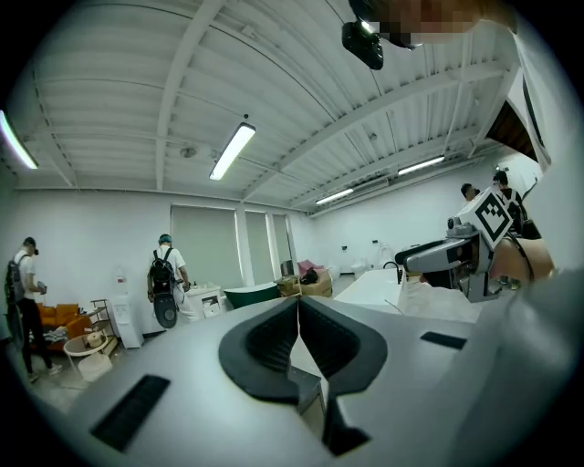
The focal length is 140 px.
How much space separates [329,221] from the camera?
520.0cm

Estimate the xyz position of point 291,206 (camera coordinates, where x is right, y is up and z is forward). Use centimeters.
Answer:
(-5.8, 81.6, 445.2)

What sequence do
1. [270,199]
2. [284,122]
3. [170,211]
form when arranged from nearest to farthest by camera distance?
1. [284,122]
2. [170,211]
3. [270,199]

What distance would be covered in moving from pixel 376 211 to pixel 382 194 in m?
0.58

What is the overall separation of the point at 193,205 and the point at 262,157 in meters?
1.86

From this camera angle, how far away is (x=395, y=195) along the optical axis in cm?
369.6

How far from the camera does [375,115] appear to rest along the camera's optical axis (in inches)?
50.12

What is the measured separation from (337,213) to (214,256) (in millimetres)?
4224

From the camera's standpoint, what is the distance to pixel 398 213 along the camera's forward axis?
144.69 inches

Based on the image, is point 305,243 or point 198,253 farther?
point 305,243

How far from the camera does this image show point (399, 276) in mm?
1452

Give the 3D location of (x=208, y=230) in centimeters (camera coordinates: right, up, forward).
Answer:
(-192.3, 2.5, 283.5)

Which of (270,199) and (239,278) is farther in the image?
(270,199)

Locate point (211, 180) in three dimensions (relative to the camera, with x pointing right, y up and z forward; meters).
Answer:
(-1.677, 1.051, 2.477)

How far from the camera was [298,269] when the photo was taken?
14.567 ft

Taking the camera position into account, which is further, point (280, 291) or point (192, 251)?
point (280, 291)

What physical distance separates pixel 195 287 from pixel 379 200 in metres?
5.45

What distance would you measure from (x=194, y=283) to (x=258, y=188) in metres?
2.34

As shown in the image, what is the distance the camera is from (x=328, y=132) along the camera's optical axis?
1.66 metres

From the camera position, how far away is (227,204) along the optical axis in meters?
3.24

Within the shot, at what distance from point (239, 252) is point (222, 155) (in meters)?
2.35

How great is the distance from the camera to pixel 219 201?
308.8 centimetres

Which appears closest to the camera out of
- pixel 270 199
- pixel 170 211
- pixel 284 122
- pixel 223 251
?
pixel 284 122
